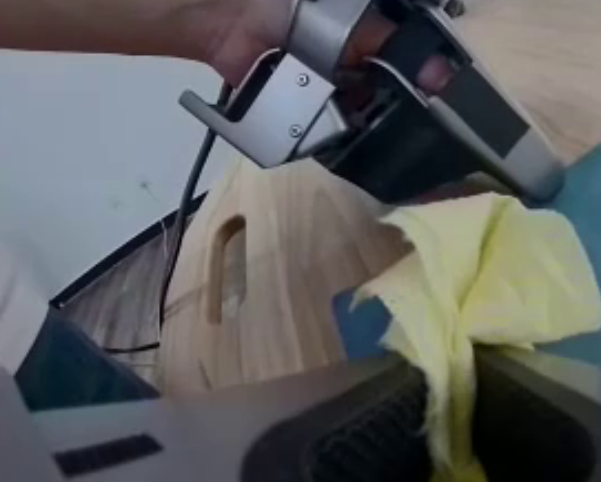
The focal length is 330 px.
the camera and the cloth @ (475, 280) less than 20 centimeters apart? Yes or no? Yes.
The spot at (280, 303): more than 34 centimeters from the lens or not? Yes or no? No.
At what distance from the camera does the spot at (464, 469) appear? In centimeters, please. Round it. Approx. 10 centimeters.
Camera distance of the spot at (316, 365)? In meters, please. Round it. Approx. 0.16 meters.
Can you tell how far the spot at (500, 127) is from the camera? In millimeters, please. Approx. 114 millimeters.
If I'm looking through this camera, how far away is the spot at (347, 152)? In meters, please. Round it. Approx. 0.18 meters.
